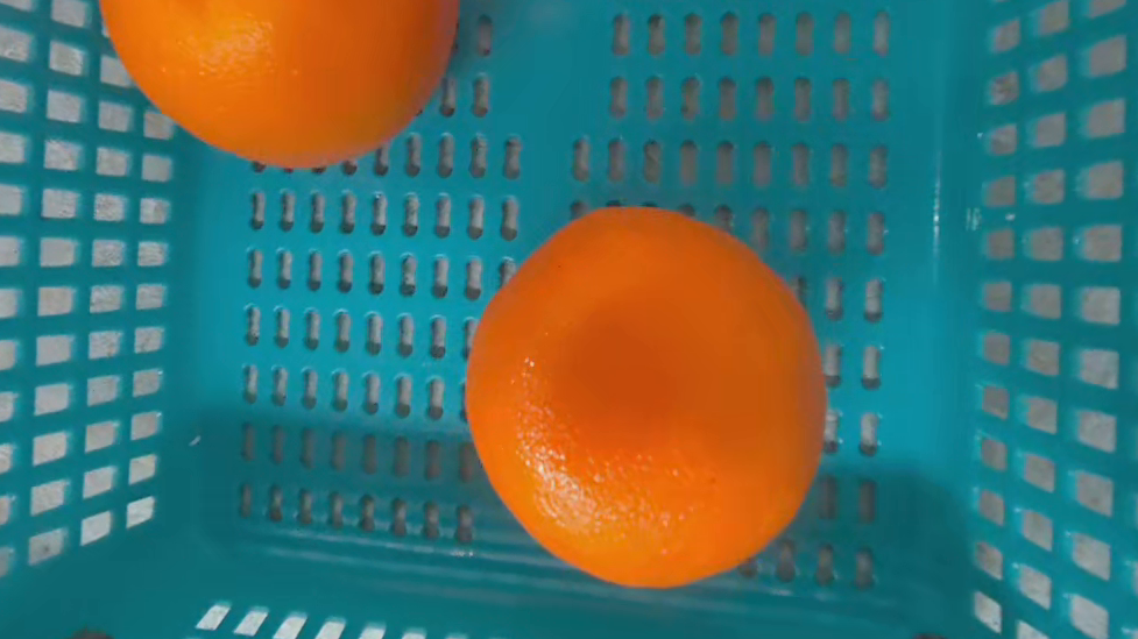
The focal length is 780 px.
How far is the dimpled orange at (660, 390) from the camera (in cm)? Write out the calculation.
Real size ≈ 6.8 cm
Endpoints: (524, 527), (776, 275)
Apparent size = √((776 − 524)² + (527 − 275)²) = 356 px
Depth = focal length × real size / apparent size = 780 × 6.8 / 356 = 14.9 cm
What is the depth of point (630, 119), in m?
0.21
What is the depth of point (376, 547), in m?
0.22
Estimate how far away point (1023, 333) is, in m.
0.17
